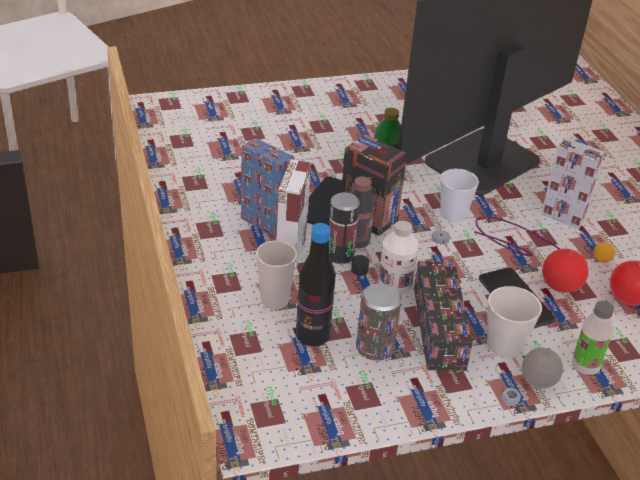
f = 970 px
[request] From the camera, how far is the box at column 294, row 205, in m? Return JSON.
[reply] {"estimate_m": 1.7}
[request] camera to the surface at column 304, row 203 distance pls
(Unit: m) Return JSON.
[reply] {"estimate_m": 1.8}
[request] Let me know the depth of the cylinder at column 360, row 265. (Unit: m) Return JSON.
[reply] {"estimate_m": 1.8}
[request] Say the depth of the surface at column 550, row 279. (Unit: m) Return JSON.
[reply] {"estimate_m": 1.8}
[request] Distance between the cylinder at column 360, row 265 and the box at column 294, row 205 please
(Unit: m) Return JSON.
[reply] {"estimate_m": 0.2}
